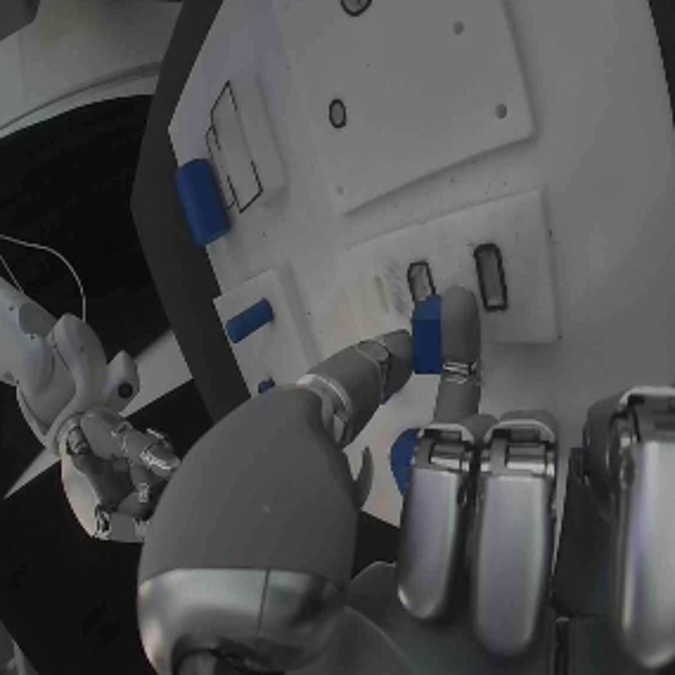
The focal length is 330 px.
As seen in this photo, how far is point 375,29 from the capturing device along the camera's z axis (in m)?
0.119

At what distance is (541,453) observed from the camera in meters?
0.055

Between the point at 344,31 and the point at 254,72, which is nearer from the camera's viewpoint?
the point at 344,31

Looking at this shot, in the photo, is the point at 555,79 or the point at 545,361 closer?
the point at 555,79

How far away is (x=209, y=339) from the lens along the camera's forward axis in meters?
0.469

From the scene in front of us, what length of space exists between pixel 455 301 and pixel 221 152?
0.672 feet

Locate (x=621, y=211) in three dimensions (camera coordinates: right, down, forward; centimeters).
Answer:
(9.8, -3.9, 8.3)

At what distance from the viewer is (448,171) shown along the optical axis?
0.129 m

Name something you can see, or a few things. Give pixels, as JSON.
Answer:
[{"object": "small slotted plate", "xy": [458, 278]}]

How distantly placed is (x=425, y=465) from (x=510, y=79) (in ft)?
0.352

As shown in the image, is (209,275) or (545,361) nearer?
(545,361)

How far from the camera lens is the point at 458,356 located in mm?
114

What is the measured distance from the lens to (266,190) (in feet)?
0.659

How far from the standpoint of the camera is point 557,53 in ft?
0.266

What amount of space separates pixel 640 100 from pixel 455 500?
0.119 metres

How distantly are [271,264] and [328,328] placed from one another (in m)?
0.069

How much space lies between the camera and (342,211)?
0.565 feet

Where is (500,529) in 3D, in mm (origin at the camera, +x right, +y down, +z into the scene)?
(32, 31, 54)
